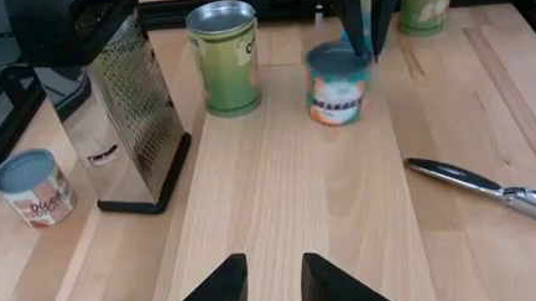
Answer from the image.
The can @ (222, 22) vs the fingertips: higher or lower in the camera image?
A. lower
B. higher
B
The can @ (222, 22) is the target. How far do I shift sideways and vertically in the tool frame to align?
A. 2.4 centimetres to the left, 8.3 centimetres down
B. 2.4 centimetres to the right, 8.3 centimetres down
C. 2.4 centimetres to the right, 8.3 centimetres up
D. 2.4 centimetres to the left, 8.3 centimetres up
D
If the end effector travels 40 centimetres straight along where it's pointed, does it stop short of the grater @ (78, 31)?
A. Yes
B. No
B
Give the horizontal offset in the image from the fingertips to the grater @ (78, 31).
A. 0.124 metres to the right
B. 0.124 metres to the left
B
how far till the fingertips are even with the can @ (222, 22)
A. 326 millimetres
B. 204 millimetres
A
